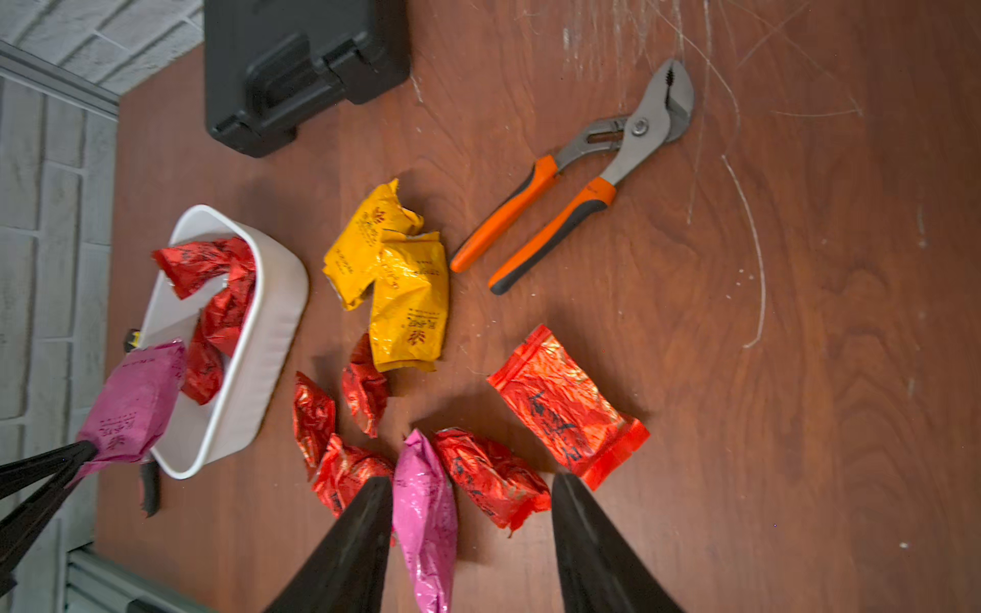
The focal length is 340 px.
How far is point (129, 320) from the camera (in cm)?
53.1
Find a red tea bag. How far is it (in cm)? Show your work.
Pixel: (553, 397)
Opposite edges: (538, 436), (593, 382)
Size in pixels = sqrt((593 - 538)^2 + (436 - 382)^2) = 77 px
True size ≈ 4.9 cm
Depth = focal length * true size / size in pixels = 340 * 4.9 / 77 = 21.6 cm
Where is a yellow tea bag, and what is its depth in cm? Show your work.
Pixel: (410, 307)
Opposite edges: (373, 301), (448, 302)
Size in pixels = sqrt((448 - 373)^2 + (302 - 301)^2) = 75 px
True size ≈ 6.1 cm
Depth = focal length * true size / size in pixels = 340 * 6.1 / 75 = 27.7 cm
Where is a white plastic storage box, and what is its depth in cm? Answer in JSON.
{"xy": [209, 430], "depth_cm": 32.4}
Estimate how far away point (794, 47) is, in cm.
20.9
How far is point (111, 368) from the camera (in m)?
0.55
